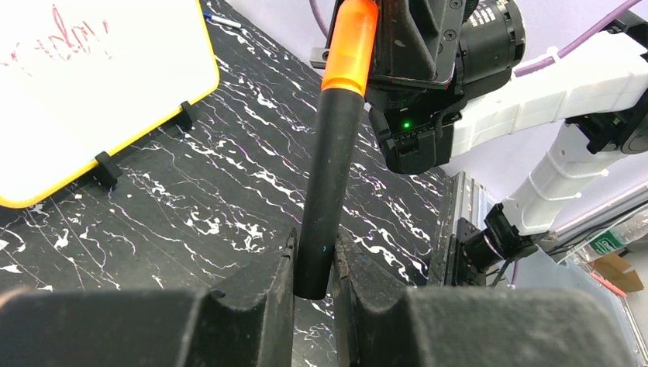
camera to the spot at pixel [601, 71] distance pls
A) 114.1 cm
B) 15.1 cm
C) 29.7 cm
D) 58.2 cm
C
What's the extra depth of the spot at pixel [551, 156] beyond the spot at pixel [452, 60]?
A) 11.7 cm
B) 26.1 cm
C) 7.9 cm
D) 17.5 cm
B
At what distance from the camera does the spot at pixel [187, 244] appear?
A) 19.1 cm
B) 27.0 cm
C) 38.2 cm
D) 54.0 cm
C
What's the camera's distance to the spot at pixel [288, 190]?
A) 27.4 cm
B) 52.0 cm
B
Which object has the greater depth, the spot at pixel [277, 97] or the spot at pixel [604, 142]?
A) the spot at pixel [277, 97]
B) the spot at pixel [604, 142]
A
